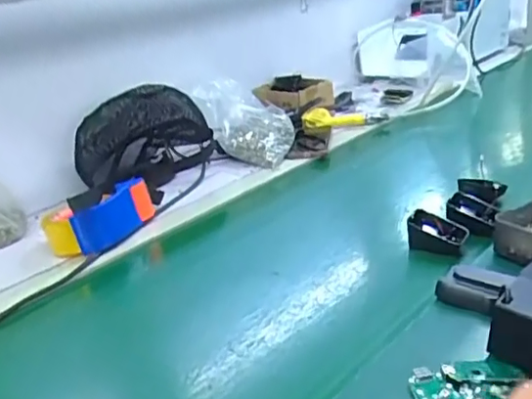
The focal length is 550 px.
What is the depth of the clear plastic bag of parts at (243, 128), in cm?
106.7
